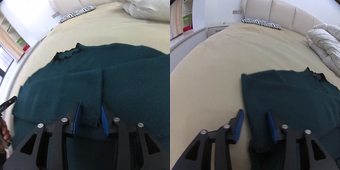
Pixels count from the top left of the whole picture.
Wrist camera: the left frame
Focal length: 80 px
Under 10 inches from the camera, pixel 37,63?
no

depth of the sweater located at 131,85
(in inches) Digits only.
4.6

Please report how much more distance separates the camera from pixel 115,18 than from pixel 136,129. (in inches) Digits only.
9.4

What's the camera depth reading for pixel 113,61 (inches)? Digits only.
6.2

